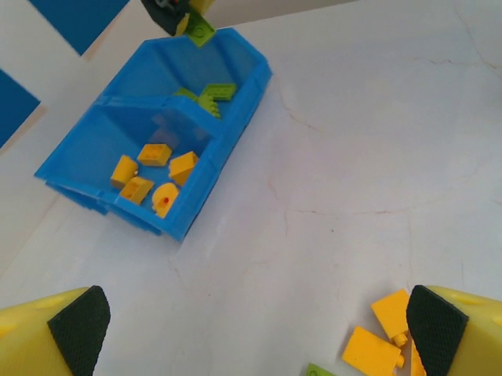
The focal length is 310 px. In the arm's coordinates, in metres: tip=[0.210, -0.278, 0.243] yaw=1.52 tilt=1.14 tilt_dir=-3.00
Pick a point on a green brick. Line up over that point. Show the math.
Green brick: pixel (199, 30)
Spot straight below the gripper: below the picture
Offset right in the picture: about -0.099 m
Offset up in the picture: about 0.369 m
Picture right, in the arm's axes = (cos(yaw), sin(yaw)) = (cos(1.52), sin(1.52)) = (0.051, 0.999)
Picture up, in the arm's axes = (-sin(yaw), cos(yaw)) = (-0.999, 0.051)
Move = offset right * picture right + offset up * picture up = -0.099 * (0.051, 0.999) + 0.369 * (-0.999, 0.051) = (-0.374, -0.080) m
Target = tip + move = (0.210, -0.278) + (-0.374, -0.080) = (-0.164, -0.358) m
Distance to move = sqrt((-0.374)^2 + (-0.080)^2) = 0.382 m
Lined up to begin with (within 0.02 m)? 0.382 >= 0.02, so no
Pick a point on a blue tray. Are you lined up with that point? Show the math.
Blue tray: pixel (136, 113)
Spot straight below the gripper: below the picture
Offset right in the picture: about -0.235 m
Offset up in the picture: about 0.334 m
Picture right, in the arm's axes = (cos(yaw), sin(yaw)) = (cos(1.52), sin(1.52)) = (0.051, 0.999)
Picture up, in the arm's axes = (-sin(yaw), cos(yaw)) = (-0.999, 0.051)
Move = offset right * picture right + offset up * picture up = -0.235 * (0.051, 0.999) + 0.334 * (-0.999, 0.051) = (-0.346, -0.218) m
Target = tip + move = (0.210, -0.278) + (-0.346, -0.218) = (-0.136, -0.496) m
Distance to move = sqrt((-0.346)^2 + (-0.218)^2) = 0.409 m
Lined up (within 0.02 m)? 0.409 >= 0.02, so no
